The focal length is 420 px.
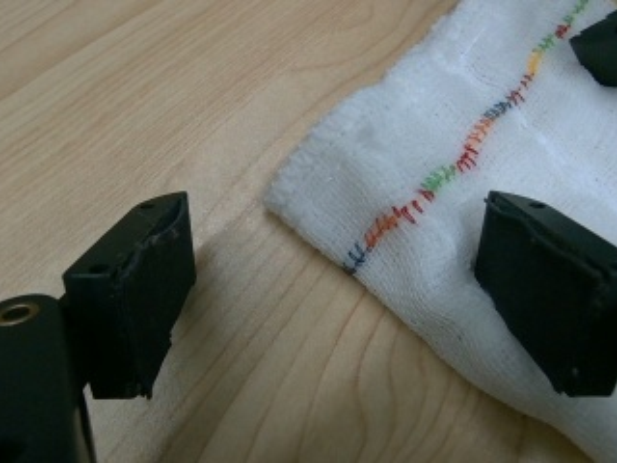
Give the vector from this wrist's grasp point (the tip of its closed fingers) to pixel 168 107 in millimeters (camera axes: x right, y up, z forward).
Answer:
(-50, 39, 11)

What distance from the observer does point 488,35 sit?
12.8 cm

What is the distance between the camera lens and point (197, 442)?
0.293ft

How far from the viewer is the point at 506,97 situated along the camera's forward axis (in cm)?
10.7

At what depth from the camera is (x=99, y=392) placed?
69 mm

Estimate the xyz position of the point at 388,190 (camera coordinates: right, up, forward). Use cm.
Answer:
(1.7, 0.9, 9.0)

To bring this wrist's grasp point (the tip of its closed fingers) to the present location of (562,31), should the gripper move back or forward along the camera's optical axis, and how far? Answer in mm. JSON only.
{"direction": "forward", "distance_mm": 20}

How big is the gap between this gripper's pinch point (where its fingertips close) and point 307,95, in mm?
47

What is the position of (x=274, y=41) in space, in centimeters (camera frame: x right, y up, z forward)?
(-1.1, 6.1, 13.4)

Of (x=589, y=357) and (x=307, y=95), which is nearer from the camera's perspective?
(x=589, y=357)

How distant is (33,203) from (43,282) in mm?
22

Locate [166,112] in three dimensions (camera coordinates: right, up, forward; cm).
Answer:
(-4.1, 3.5, 12.1)

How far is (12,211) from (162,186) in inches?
1.51

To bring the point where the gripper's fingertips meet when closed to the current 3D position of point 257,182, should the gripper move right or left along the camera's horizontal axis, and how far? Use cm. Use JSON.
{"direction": "left", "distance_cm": 2.3}

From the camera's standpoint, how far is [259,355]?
9.7 cm

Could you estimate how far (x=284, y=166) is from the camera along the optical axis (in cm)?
11.0

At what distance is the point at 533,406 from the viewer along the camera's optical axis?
8.7cm

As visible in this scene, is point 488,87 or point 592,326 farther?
point 488,87

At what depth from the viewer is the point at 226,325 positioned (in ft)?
0.33

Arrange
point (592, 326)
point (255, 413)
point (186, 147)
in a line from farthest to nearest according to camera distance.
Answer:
point (186, 147), point (255, 413), point (592, 326)

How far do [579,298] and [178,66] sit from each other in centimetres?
12.1

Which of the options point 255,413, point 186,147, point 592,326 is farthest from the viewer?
point 186,147

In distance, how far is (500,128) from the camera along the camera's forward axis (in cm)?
10.1

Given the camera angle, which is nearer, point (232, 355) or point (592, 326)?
point (592, 326)

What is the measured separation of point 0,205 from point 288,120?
0.262 ft

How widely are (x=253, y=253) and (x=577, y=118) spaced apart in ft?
0.31

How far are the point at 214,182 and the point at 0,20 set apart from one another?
3.63 inches
